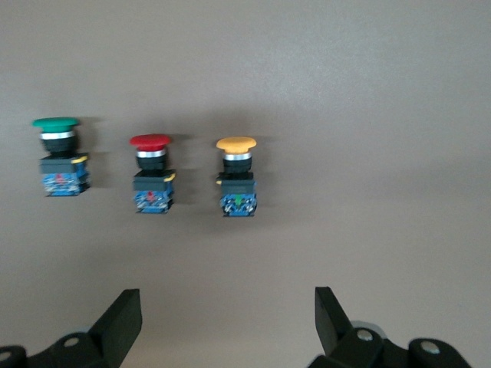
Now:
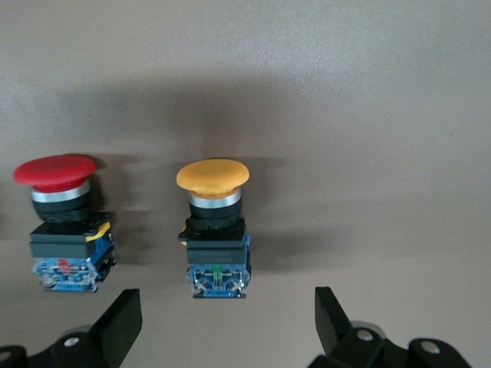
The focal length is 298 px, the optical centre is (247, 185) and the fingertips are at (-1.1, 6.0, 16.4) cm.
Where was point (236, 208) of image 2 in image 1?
[249, 161]
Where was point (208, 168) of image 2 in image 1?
[233, 139]
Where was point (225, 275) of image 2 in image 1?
[242, 202]
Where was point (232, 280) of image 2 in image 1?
[246, 205]
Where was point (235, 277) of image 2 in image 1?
[248, 203]
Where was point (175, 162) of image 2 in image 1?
[213, 139]
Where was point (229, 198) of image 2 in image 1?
[245, 155]
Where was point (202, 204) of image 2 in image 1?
[230, 158]
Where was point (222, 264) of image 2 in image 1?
[240, 194]
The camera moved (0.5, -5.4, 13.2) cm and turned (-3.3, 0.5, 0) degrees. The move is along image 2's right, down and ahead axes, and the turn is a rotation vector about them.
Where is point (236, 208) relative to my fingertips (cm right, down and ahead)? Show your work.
Match in image 1: (249, 161)
Lens distortion: small
Without the rotation = (249, 161) rotated by (3.3, -0.5, 0) degrees = (246, 144)
Disparity in y = 144 - 208 = -64 px
Pixels from centre = 144 - 185 = -41 px
Depth = (focal length · move down - pixels from centre · move ahead) / disparity = (298 · (-5.4) - (-41) · 13.2) / (-64) = (-1609.2 - (-541.2)) / (-64) = -1068 / (-64) = 16.7 cm
Right of the camera = (x - centre x) · depth / focal length = (236 - 247) · 16.7 / 298 = -0.6 cm
Down from the camera = (y - centre y) · depth / focal length = (208 - 185) · 16.7 / 298 = 1.3 cm
From the fingertips = (right, down, depth) - fingertips = (-0.6, 1.3, 16.7) - (-1.1, 6.0, 16.4) = (0.5, -4.7, 0.3) cm
Between the fingers? no
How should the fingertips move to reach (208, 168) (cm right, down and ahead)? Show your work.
Match in image 1: (233, 139)
Lens distortion: small
Without the rotation = (233, 139) rotated by (3.3, -0.5, 0) degrees = (230, 121)
Disparity in y = 121 - 168 = -47 px
Pixels from centre = 121 - 185 = -64 px
Depth = (focal length · move down - pixels from centre · move ahead) / disparity = (298 · (-5.4) - (-64) · 13.2) / (-47) = (-1609.2 - (-844.8)) / (-47) = -764.4 / (-47) = 16.3 cm
Right of the camera = (x - centre x) · depth / focal length = (208 - 247) · 16.3 / 298 = -2.1 cm
Down from the camera = (y - centre y) · depth / focal length = (168 - 185) · 16.3 / 298 = -0.9 cm
From the fingertips = (right, down, depth) - fingertips = (-2.1, -0.9, 16.3) - (-1.1, 6.0, 16.4) = (-1.0, -6.9, -0.1) cm
Between the fingers? no
